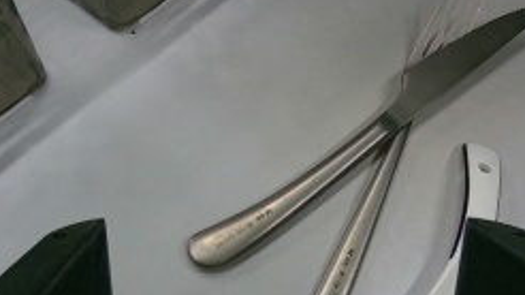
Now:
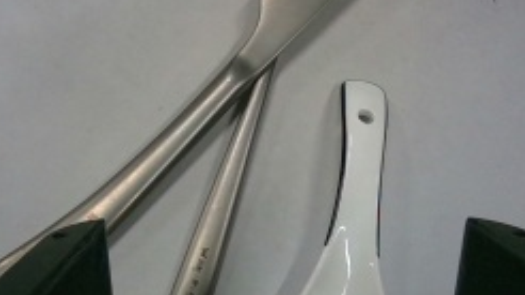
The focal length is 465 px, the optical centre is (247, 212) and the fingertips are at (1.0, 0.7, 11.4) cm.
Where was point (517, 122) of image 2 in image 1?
out of view
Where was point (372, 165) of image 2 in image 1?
[490, 206]
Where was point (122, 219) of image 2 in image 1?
[288, 218]
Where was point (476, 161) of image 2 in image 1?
out of view
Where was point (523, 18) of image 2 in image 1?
out of view
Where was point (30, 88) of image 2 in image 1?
[226, 119]
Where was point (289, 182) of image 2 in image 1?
[418, 212]
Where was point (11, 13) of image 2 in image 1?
[217, 68]
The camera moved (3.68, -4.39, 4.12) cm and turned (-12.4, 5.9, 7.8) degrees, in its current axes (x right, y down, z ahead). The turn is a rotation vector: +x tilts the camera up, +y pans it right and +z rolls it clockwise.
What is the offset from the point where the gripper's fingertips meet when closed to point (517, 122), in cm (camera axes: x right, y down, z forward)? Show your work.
Same point in image 1: out of view, so can't triangulate
Depth by eye ≈ 18.4 cm
Right of the camera = (x − centre x) × depth ÷ focal length = (517 − 247) × 18.4 ÷ 465 = 10.7 cm
Down from the camera = (y − centre y) × depth ÷ focal length = (122 − 212) × 18.4 ÷ 465 = -3.6 cm
From the fingertips = (right, down, depth) − fingertips = (10.7, -3.6, 18.4) − (1.0, 0.7, 11.4) = (9.7, -4.3, 7.0) cm
If I closed now, would that point be between the fingertips? no
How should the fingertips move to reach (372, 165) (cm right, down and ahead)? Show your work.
Same point in image 1: (490, 206)
Lens distortion: small
With the camera's turn undone = (490, 206) rotated by (12.4, -5.9, -7.8) degrees = (429, 77)
Shift in y = 77 − 165 = -88 px
Pixels from centre = 77 − 212 = -135 px
Depth = (focal length × move down − pixels from centre × move ahead) ÷ shift = (465 × (-4.39) − (-135) × 4.12) ÷ (-88) = (-2041.35 − (-556.2)) ÷ (-88) = -1485.15 ÷ (-88) = 16.9 cm
Right of the camera = (x − centre x) × depth ÷ focal length = (372 − 247) × 16.9 ÷ 465 = 4.5 cm
Down from the camera = (y − centre y) × depth ÷ focal length = (165 − 212) × 16.9 ÷ 465 = -1.7 cm
From the fingertips = (right, down, depth) − fingertips = (4.5, -1.7, 16.9) − (1.0, 0.7, 11.4) = (3.5, -2.4, 5.5) cm
If I closed now, would that point be between the fingertips? no
